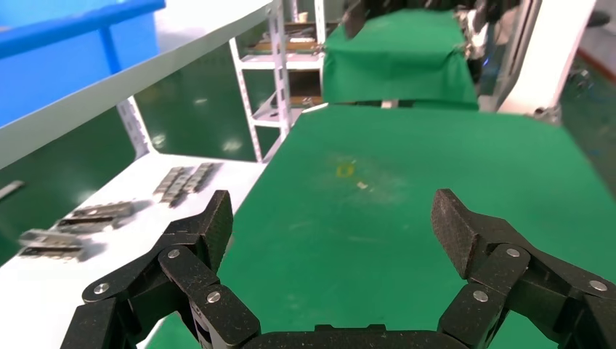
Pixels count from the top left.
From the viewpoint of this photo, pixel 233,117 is 296 centimetres away.
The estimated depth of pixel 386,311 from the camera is 39 centimetres.
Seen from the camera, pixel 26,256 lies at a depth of 63 centimetres.
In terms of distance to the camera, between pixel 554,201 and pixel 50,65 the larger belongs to pixel 554,201.
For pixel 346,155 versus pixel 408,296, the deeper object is pixel 346,155.
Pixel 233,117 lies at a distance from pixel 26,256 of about 245 centimetres.
